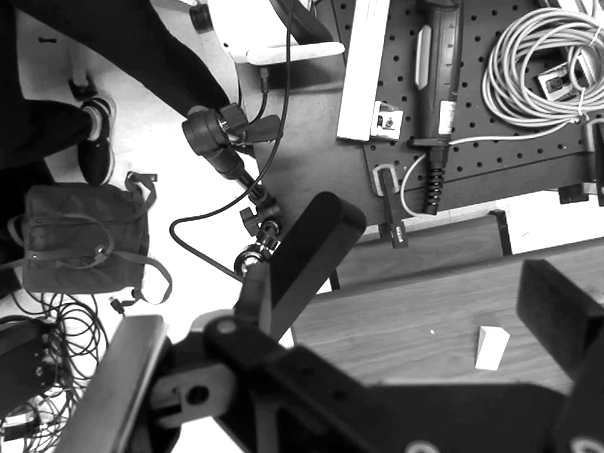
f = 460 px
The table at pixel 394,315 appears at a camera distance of 640 mm.
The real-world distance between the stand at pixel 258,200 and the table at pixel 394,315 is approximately 256 mm.
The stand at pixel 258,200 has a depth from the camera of 545 mm.
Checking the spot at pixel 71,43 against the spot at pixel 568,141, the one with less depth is the spot at pixel 568,141.
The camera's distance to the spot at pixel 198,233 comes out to 1417 mm.
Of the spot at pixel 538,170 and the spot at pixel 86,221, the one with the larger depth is the spot at pixel 86,221.
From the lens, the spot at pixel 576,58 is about 530 mm away.
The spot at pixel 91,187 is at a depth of 1335 mm.
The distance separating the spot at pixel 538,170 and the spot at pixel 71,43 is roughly 1290 mm.
